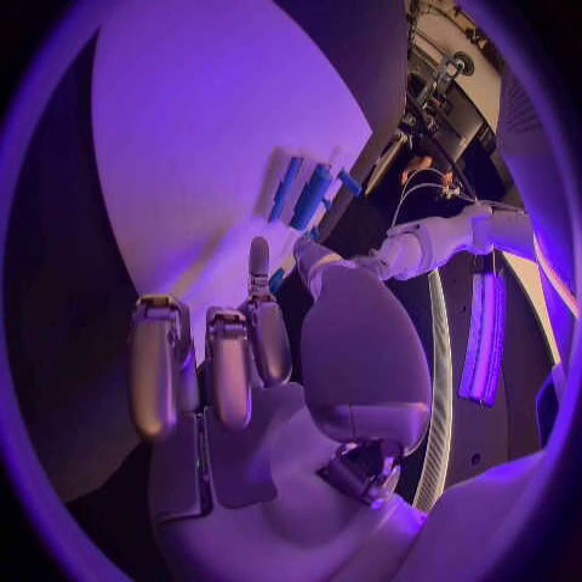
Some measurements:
Distance from camera: which is greater, pixel (x=270, y=154) or the bars seen at (x=303, y=195)? Answer in a sentence. -> The bars seen at (x=303, y=195) is farther.
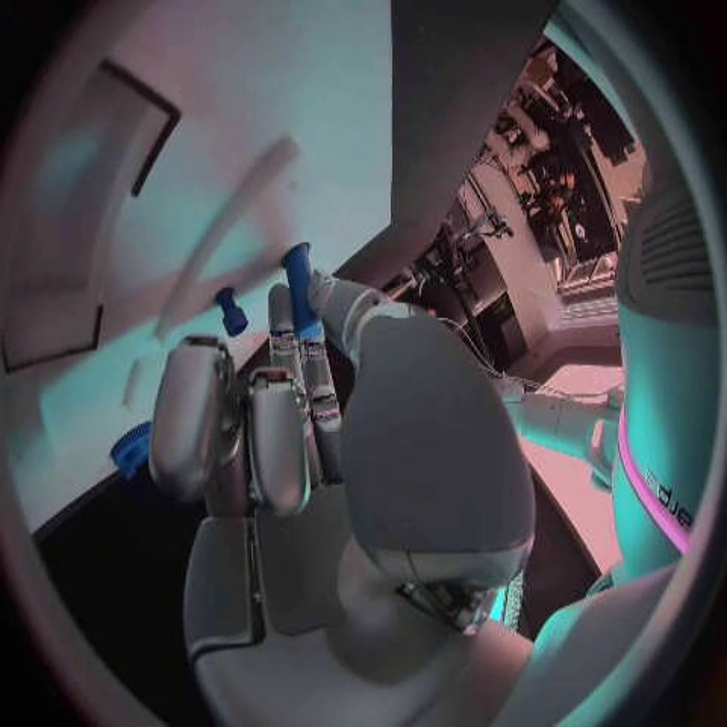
Distance from camera: which is greater, pixel (x=187, y=264) or pixel (x=347, y=194)? Answer in a sentence. -> Pixel (x=347, y=194) is farther.
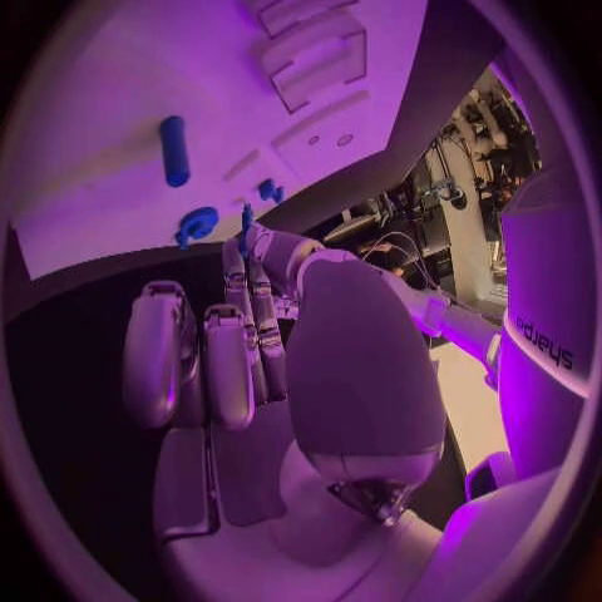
Distance from camera: which is greater, pixel (x=301, y=188) or pixel (x=148, y=236)? Answer in a sentence. -> Pixel (x=301, y=188) is farther.
